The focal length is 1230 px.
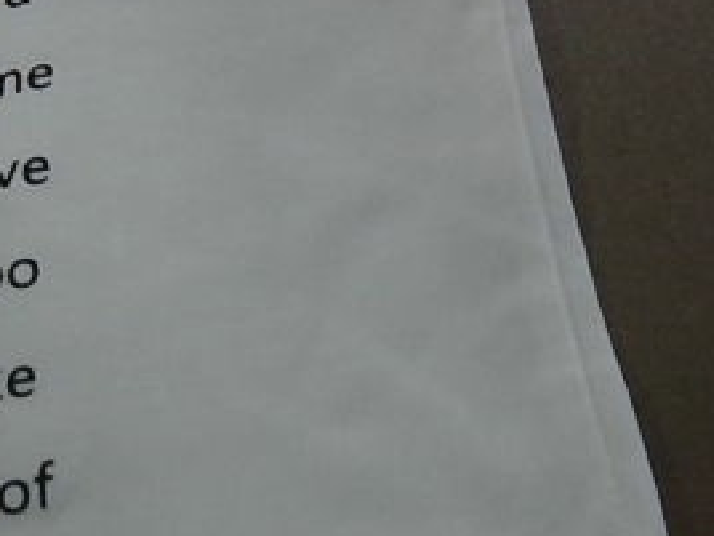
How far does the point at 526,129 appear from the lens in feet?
0.790

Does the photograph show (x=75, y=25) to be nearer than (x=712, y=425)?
No

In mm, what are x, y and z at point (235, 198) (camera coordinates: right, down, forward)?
(-24, -14, 244)

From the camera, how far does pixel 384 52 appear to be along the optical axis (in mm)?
251

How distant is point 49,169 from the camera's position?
0.251 m

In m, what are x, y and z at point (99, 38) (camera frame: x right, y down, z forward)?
(-0.055, -0.049, 0.261)

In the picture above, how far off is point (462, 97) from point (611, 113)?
0.029 meters

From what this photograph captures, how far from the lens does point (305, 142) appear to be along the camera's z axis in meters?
0.246

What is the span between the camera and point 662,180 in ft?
0.768

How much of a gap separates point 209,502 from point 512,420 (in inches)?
2.22

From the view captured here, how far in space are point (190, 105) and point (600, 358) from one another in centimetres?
9.7

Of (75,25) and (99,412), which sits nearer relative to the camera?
(99,412)

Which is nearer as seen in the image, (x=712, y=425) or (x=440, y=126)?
(x=712, y=425)

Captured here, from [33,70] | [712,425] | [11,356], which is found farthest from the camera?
[33,70]

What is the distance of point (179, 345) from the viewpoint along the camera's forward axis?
23.5 centimetres

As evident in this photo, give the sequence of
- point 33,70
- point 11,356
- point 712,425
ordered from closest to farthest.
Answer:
point 712,425
point 11,356
point 33,70

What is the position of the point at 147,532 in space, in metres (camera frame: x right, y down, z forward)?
(-0.038, 0.047, 0.223)

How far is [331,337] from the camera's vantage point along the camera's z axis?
0.231 m

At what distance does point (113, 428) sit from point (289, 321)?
0.126 ft

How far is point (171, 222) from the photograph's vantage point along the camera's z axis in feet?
0.800

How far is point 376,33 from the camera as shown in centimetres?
25.3

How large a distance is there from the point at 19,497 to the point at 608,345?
0.365 feet

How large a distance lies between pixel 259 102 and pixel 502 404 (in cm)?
7.9
